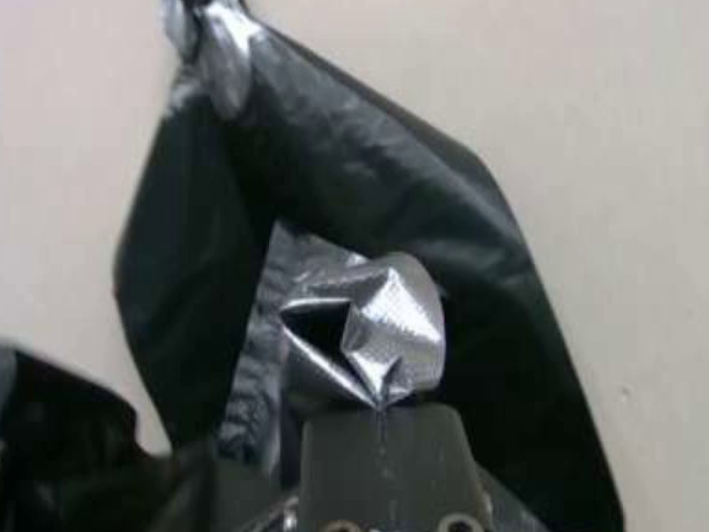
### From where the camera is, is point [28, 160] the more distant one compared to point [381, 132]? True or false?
True

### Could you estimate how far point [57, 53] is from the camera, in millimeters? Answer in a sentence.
Its depth is about 488 mm.

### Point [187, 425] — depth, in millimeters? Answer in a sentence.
Its depth is about 455 mm.

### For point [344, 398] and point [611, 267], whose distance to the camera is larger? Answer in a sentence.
Point [611, 267] is further.

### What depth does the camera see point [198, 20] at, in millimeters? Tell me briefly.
Roughly 422 mm from the viewpoint.

